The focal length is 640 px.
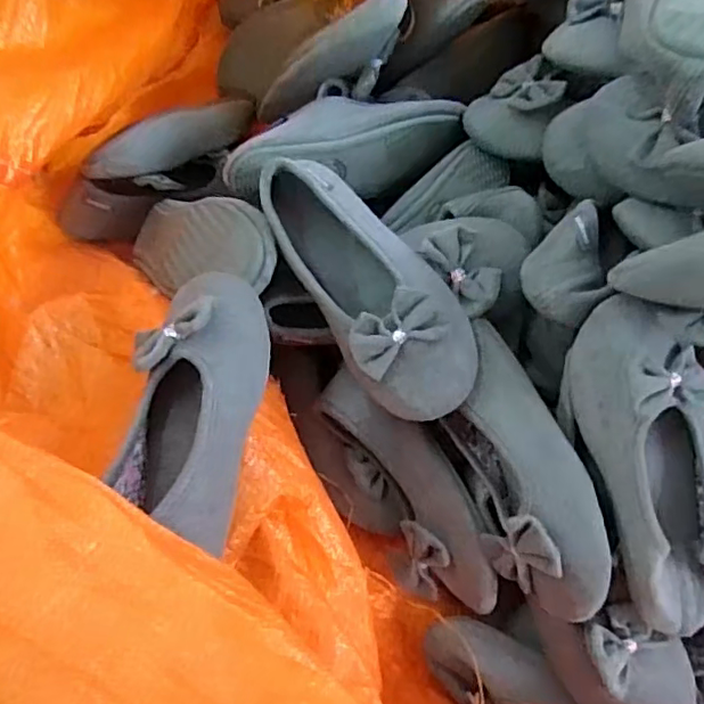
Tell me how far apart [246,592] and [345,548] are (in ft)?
0.58

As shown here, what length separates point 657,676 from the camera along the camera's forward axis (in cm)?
47.3

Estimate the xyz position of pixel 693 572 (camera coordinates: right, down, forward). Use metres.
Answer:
(0.246, 0.159, 0.459)

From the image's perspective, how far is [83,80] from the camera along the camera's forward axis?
584 mm

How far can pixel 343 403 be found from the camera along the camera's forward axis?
0.54m

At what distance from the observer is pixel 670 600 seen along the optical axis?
0.45 meters

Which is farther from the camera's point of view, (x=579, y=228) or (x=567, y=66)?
(x=567, y=66)

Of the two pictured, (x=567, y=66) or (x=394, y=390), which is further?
(x=567, y=66)

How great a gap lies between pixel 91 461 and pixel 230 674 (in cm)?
23.9

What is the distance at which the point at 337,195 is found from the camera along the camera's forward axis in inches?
19.43

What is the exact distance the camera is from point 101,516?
12.63 inches

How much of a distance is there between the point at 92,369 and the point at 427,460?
0.29 meters

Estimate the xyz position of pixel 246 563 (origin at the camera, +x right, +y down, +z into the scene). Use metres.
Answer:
(-0.075, 0.150, 0.452)

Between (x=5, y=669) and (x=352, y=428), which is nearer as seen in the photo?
(x=5, y=669)

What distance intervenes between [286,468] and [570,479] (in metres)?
0.20

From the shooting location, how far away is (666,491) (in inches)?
18.23

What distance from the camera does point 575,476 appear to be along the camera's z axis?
1.464ft

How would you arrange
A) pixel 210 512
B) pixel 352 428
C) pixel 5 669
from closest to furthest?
pixel 5 669
pixel 210 512
pixel 352 428

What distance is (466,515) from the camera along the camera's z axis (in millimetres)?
506

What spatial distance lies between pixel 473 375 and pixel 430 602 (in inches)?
8.02

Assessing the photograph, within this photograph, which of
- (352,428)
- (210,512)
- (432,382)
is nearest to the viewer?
(210,512)

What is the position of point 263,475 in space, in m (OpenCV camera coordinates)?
(-0.064, 0.090, 0.464)

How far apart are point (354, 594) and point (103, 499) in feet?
0.77
